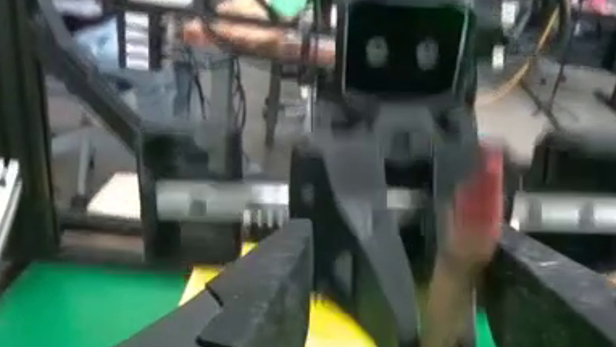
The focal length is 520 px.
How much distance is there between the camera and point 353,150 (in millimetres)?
171

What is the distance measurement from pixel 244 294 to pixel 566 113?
4.145 metres

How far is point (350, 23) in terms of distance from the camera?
0.605 feet

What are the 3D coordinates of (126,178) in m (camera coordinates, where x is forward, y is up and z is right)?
(0.689, -0.006, -0.227)

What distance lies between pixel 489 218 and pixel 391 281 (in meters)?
0.051

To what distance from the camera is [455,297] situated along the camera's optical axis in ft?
0.322

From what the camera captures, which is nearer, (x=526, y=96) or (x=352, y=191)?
(x=352, y=191)

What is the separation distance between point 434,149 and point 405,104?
1.23 inches

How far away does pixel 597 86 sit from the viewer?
435.8 cm

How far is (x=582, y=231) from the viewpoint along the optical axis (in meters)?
0.185

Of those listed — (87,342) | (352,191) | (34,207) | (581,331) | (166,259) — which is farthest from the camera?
(34,207)

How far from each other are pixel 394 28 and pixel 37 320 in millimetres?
419

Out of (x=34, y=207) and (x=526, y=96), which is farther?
(x=526, y=96)

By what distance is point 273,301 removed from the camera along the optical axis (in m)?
0.073

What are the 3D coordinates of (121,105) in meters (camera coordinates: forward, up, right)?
(0.475, 0.059, -0.161)

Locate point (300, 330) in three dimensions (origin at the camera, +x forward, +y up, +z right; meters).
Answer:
(0.092, -0.027, -0.001)

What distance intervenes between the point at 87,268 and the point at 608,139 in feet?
1.596

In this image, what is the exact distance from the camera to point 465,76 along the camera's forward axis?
19.5 cm

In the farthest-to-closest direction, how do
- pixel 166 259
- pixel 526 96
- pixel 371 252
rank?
pixel 526 96, pixel 166 259, pixel 371 252

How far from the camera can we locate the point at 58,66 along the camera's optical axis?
45.3cm

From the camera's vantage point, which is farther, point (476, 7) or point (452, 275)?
point (476, 7)

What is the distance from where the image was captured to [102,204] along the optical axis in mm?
625

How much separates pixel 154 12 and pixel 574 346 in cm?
161.1
